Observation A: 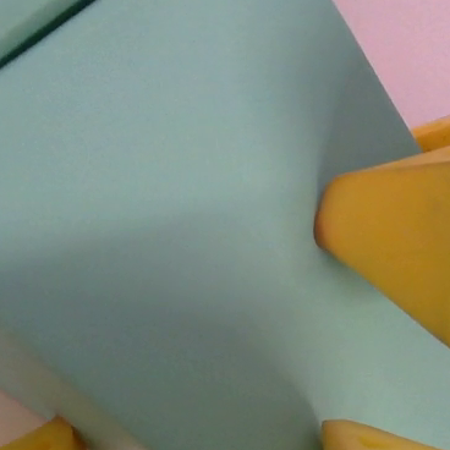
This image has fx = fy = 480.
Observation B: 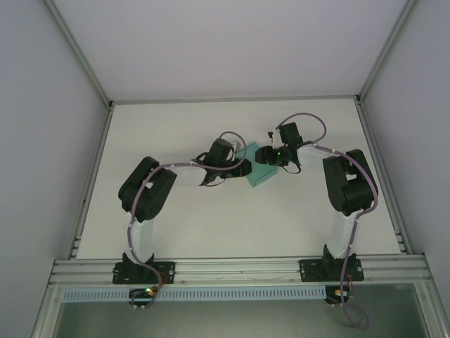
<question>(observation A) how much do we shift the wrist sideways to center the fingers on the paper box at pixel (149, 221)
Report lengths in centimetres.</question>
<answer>left by 0.9</answer>
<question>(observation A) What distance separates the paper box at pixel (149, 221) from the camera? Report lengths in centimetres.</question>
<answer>7.4</answer>
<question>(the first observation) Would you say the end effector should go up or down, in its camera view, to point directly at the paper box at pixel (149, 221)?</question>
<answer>up</answer>
